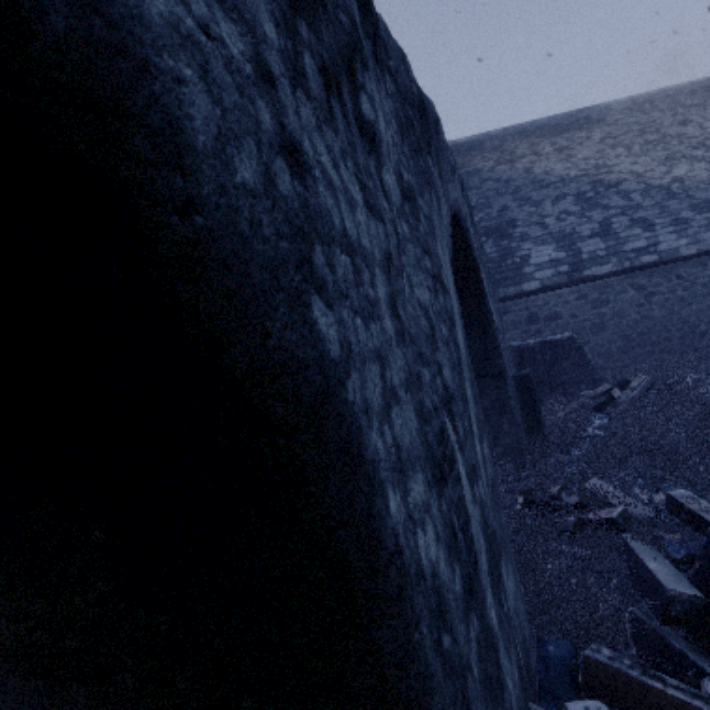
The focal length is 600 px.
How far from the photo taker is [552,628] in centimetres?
415

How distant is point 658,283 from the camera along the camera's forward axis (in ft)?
47.5

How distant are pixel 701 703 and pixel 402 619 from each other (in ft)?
8.41

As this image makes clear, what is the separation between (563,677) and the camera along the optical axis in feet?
10.8

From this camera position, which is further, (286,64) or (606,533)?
(606,533)

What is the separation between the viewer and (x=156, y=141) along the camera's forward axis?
641mm

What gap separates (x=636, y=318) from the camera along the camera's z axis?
48.0ft

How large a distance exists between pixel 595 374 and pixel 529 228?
575 centimetres

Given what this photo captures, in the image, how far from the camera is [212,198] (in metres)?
0.74

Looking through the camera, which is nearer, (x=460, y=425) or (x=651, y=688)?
(x=460, y=425)

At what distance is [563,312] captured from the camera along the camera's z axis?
49.2 feet

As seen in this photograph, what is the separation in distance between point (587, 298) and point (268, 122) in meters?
15.2

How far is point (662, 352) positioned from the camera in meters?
14.6

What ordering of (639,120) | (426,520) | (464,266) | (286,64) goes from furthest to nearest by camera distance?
(639,120) → (464,266) → (426,520) → (286,64)

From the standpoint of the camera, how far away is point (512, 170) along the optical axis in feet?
61.9

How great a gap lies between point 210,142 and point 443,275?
3.06 meters

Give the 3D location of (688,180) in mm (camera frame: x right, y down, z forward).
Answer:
(9662, -5071, 15958)

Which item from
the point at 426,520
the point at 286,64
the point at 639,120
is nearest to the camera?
the point at 286,64

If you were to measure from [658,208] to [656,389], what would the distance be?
6.87 m

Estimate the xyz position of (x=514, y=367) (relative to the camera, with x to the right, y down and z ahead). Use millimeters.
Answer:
(3380, 208, 12390)

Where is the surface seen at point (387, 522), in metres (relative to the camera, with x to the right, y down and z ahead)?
(0.07, 0.30, 1.15)

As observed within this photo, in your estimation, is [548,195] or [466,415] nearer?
[466,415]

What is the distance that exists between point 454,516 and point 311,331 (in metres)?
1.22
